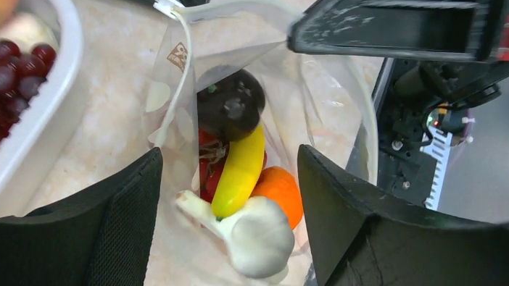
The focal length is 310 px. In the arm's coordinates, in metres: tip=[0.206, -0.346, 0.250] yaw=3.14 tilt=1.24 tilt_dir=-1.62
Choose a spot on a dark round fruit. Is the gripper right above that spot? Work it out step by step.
Dark round fruit: at (6, 50)
Where the gripper would land: (201, 200)
Gap right in the picture: about -0.177 m
Gap up in the picture: about 0.106 m
Picture right, in the arm's axes = (cos(yaw), sin(yaw)) = (cos(3.14), sin(3.14)) = (-1.000, 0.002)
Picture up, in the arm's axes = (-sin(yaw), cos(yaw)) = (-0.002, -1.000)
Move = gap right * picture right + gap up * picture up = -0.177 * (-1.000, 0.002) + 0.106 * (-0.002, -1.000) = (0.177, -0.106) m
New position = tip + move = (0.206, -0.346) + (0.177, -0.106) = (0.383, -0.452) m
Length of the move = sqrt(0.177^2 + (-0.106)^2) = 0.206 m
Lined up (within 0.02 m)? 0.206 >= 0.02, so no
